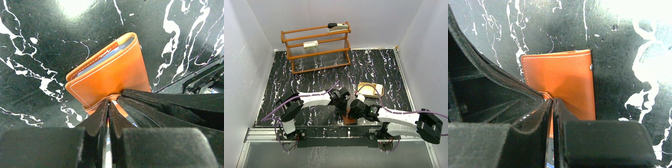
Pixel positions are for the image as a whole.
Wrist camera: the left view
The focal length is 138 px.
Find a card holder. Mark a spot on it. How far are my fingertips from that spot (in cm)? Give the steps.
Where the fingertips would meet: pixel (107, 102), depth ~ 14.9 cm
Card holder: pixel (112, 76), depth ~ 13.0 cm
Forward = object depth - fingertip depth = 13.0 - 14.9 = -1.9 cm
Right of the fingertips ~ 0.4 cm
Down from the fingertips ~ -2.7 cm
Total distance = sqrt(forward**2 + right**2 + down**2) = sqrt((-1.9)**2 + 0.4**2 + (-2.7)**2) = 3.3 cm
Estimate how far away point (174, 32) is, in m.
0.151
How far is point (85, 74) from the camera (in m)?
0.117
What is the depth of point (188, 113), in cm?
10.4
